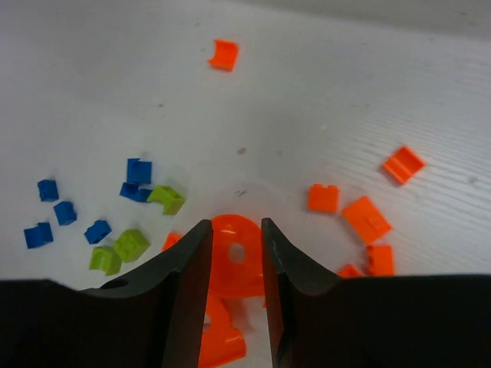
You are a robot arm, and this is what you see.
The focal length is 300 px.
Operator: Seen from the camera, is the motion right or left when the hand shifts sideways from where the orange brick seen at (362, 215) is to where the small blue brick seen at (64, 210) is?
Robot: left
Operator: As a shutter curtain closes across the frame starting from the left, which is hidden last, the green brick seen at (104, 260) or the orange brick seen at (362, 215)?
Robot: the orange brick
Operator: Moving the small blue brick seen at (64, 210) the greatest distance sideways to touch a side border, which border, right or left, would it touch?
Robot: right
